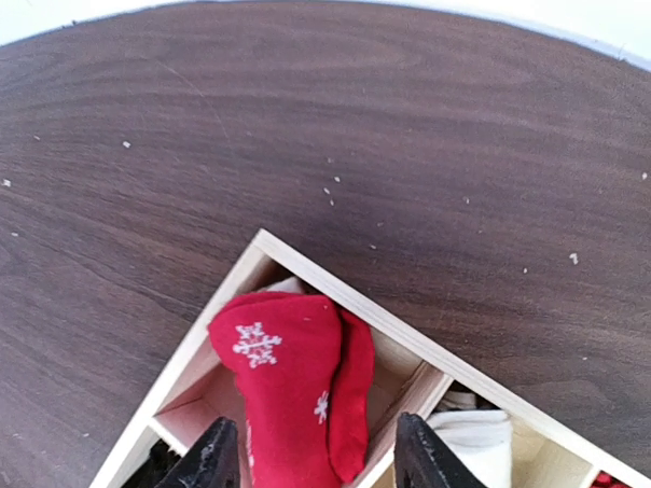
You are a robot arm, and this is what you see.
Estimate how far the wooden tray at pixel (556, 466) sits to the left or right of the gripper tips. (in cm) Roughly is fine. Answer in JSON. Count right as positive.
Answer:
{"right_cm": 10}
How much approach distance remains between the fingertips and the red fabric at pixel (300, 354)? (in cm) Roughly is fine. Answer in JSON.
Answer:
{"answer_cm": 3}
